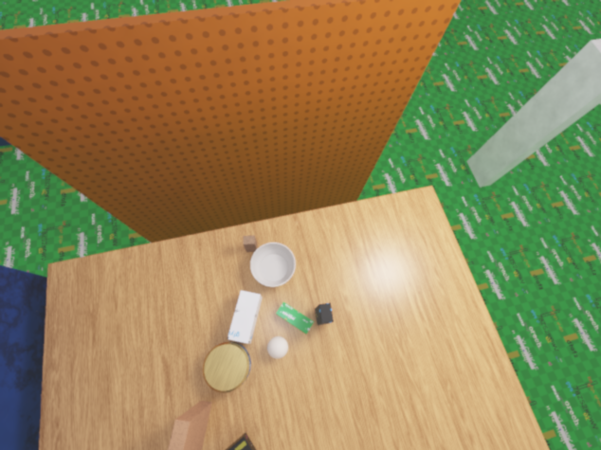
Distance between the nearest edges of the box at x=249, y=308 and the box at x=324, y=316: 11.2 centimetres
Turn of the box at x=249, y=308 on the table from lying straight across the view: 78 degrees
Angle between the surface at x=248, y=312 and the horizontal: 1 degree
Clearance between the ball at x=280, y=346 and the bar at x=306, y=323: 3.0 centimetres
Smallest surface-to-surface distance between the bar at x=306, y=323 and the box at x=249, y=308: 3.6 centimetres
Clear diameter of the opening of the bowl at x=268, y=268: 8.8 centimetres
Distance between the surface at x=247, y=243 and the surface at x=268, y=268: 7.8 centimetres
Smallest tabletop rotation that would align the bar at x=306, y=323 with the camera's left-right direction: 33 degrees
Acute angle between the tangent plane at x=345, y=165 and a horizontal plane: 90 degrees
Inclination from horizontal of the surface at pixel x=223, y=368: 0 degrees
